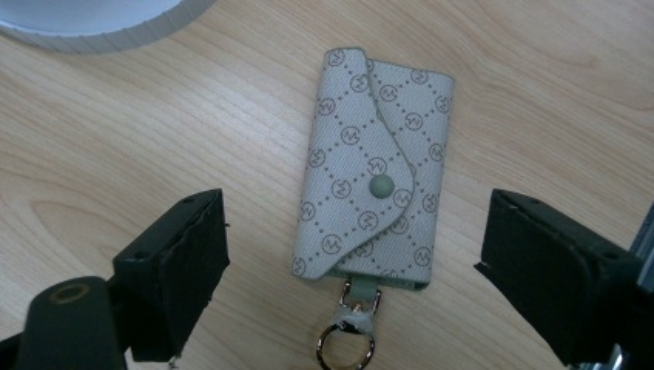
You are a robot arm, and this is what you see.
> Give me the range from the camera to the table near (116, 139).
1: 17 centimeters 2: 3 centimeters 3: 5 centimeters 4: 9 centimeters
1
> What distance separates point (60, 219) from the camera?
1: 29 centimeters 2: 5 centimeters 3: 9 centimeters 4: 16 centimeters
4
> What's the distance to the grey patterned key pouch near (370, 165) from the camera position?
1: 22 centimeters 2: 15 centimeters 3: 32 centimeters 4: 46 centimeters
2
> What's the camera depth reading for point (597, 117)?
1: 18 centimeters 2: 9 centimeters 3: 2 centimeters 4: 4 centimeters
1
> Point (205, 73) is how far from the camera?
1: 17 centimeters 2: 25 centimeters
1
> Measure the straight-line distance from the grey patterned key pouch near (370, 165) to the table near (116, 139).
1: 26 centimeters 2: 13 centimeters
2
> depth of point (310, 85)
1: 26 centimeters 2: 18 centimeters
2
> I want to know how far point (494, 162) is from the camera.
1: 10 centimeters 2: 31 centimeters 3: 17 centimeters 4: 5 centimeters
3
